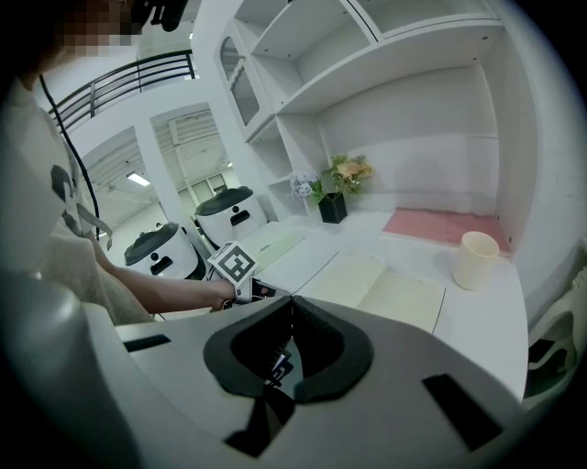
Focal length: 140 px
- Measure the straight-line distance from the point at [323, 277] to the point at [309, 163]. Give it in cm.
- Approx. 45.8 centimetres
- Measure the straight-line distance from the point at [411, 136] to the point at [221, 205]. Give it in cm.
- Approx. 114.0 centimetres
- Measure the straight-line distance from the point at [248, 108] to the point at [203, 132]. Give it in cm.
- Approx. 278.4 centimetres
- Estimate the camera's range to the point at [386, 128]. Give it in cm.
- Approx. 38.9 centimetres
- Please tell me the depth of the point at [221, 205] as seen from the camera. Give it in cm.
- Approx. 95.9 centimetres
